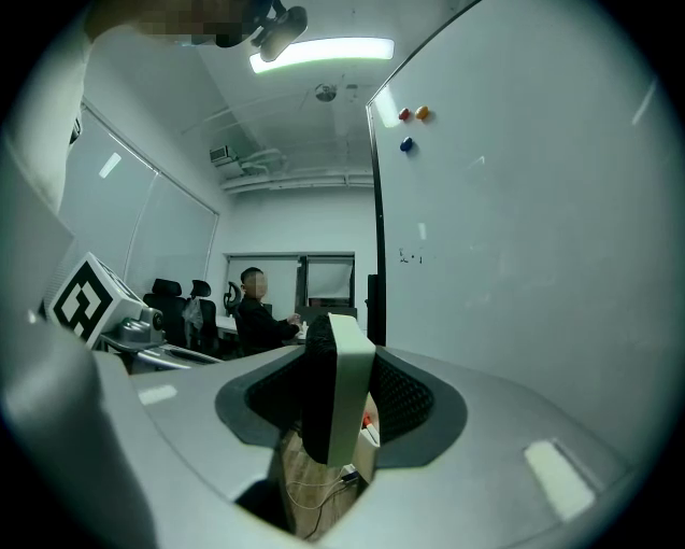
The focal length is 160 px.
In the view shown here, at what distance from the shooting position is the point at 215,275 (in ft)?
7.28

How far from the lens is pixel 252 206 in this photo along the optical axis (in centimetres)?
245.4

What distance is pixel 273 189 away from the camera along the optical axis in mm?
2468

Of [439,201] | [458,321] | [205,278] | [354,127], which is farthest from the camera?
[205,278]

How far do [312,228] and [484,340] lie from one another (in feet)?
7.87

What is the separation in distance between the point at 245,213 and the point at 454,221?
10.004ft

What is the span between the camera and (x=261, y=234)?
93.33 inches

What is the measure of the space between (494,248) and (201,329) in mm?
2252

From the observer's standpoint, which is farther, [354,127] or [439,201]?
[354,127]

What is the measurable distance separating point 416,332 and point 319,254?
2.22m

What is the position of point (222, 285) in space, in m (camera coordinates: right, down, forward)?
(-1.997, 0.196, 2.341)

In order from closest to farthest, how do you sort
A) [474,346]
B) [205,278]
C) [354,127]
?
[474,346] < [354,127] < [205,278]

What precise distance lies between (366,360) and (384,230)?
26.3cm

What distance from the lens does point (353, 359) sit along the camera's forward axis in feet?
0.25

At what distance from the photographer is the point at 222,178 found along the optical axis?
6.899 ft

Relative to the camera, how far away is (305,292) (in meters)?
2.39

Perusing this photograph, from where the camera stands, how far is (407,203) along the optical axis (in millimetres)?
251

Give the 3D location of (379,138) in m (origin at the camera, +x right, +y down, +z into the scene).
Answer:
(0.092, -0.341, 0.330)

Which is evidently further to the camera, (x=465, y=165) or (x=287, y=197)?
(x=287, y=197)

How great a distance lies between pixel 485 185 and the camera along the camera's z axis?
0.444 feet

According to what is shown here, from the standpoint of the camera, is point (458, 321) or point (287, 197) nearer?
point (458, 321)

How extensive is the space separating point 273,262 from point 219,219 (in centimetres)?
119.6

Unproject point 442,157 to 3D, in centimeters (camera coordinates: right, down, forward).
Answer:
(14.7, -17.1, 18.5)
